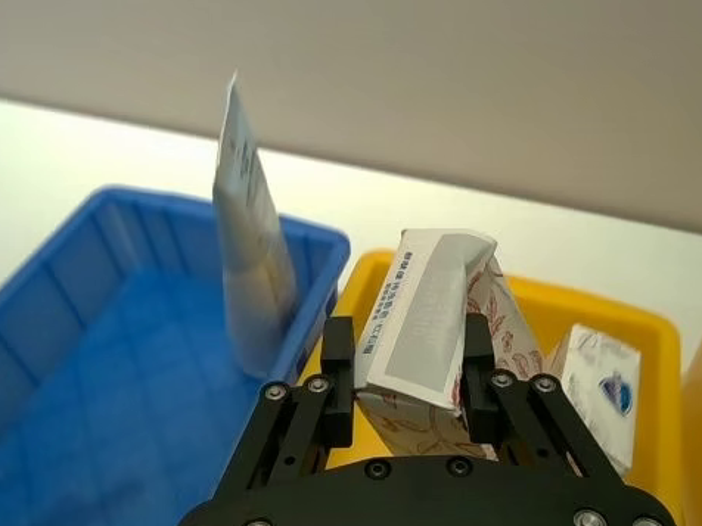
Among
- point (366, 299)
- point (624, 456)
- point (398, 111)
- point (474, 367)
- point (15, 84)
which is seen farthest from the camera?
point (15, 84)

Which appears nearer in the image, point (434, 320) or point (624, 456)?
point (434, 320)

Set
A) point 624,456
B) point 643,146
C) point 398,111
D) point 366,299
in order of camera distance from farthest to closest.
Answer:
point 398,111
point 643,146
point 366,299
point 624,456

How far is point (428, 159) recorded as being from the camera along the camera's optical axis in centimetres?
51.5

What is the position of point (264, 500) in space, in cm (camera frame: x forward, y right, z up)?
(11.4, -1.7, -4.7)

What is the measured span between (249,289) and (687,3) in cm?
31.9

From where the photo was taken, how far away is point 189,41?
1.672 ft

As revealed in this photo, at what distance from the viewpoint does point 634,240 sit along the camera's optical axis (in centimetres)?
44.9

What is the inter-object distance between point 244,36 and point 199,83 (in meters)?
0.07

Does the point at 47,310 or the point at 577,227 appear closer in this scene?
the point at 47,310

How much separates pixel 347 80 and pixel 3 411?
342 mm

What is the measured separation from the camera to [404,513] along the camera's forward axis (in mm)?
107

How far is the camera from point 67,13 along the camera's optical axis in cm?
52.4

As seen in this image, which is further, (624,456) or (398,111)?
(398,111)

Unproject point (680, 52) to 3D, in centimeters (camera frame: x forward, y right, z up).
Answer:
(37.1, 21.8, 14.0)

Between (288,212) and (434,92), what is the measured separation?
15.6 cm

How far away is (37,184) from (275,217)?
0.34m

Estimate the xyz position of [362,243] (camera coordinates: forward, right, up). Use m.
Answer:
(0.465, 0.009, 0.015)

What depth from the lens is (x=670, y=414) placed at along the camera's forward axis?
0.27 metres

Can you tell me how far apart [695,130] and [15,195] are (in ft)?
1.80

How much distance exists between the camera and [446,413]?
0.509ft

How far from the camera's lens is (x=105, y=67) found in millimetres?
557

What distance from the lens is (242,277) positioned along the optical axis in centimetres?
27.5
